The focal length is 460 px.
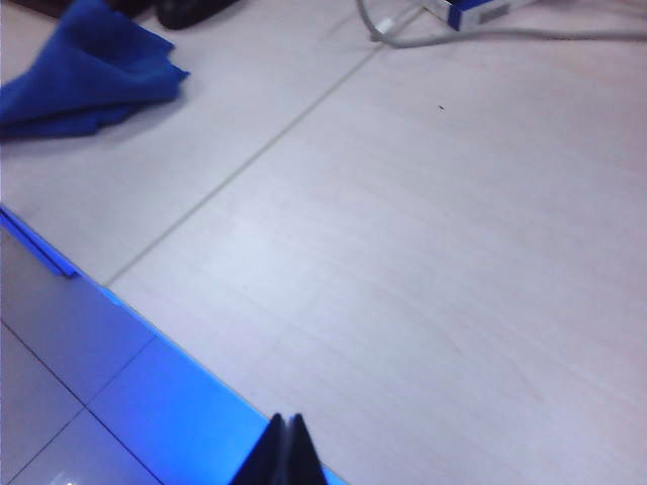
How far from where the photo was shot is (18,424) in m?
1.039

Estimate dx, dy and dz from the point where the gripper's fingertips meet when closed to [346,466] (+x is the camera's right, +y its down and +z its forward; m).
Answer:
(0.018, 0.079, 0.143)

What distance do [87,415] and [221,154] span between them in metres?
0.916

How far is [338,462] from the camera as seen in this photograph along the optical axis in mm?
240

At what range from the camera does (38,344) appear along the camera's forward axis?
1154 millimetres

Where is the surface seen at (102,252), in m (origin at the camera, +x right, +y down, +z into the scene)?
(-0.165, 0.008, 0.336)

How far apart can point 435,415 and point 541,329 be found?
0.280ft

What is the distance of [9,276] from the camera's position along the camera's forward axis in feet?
4.204

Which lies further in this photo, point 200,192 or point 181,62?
point 181,62

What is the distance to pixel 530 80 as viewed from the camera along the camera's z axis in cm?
42.2

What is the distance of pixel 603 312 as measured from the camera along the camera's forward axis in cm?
28.2

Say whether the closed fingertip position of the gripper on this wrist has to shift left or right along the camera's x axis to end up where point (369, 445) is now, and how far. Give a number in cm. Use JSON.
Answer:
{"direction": "right", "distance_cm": 3.0}

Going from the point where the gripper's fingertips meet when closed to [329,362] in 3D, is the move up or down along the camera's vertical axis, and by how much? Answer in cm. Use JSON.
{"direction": "down", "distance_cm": 3.5}

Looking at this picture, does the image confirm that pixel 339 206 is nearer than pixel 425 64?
Yes

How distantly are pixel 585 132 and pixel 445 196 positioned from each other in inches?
5.38

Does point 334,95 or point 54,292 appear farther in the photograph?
point 54,292

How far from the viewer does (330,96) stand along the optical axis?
42.9 centimetres

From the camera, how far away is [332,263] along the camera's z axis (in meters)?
0.316

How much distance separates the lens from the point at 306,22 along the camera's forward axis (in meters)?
0.508

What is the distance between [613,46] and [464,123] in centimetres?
18.9

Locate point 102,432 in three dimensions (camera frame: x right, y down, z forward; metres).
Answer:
(-0.497, 0.421, 1.012)

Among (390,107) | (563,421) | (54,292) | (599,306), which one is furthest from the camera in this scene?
(54,292)

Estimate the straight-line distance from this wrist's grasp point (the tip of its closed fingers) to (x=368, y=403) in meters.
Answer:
0.174

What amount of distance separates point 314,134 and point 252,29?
0.631ft

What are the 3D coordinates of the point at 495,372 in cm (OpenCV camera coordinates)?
(9.5, 7.5, 26.4)

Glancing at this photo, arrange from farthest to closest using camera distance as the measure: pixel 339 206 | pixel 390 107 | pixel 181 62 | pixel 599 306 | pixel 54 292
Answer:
1. pixel 54 292
2. pixel 181 62
3. pixel 390 107
4. pixel 339 206
5. pixel 599 306

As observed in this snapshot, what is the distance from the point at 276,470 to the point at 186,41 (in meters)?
0.510
